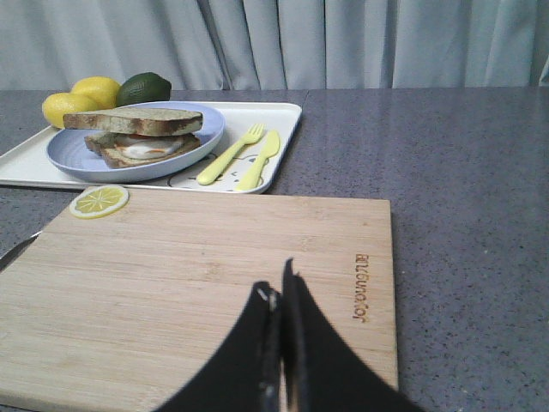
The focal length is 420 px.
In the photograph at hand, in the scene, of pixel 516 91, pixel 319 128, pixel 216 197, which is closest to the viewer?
pixel 216 197

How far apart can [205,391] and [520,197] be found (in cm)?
44.6

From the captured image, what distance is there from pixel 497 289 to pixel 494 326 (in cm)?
3.8

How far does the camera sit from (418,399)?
0.258m

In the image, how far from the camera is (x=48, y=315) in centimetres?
31.8

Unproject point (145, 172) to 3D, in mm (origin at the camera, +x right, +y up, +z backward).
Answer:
(-142, 27, -475)

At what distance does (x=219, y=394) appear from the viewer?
66 mm

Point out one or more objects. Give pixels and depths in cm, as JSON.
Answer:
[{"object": "sandwich", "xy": [138, 143], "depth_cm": 50.1}, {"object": "wooden cutting board", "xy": [198, 257], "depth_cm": 36.0}, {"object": "yellow fork", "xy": [229, 154], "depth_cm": 53.0}, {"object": "dark avocado", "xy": [143, 88], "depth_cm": 64.1}]

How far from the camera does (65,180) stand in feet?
1.699

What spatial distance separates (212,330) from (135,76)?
1.591 feet

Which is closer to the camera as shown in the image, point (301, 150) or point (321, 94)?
point (301, 150)

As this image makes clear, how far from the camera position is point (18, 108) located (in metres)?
0.761

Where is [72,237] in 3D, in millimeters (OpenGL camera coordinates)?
(-187, -39, -398)

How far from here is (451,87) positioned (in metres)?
0.708

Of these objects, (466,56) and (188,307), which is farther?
(466,56)

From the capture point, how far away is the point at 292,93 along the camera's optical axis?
2.418 feet

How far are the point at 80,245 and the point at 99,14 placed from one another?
0.541 meters

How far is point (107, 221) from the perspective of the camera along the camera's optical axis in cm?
41.6
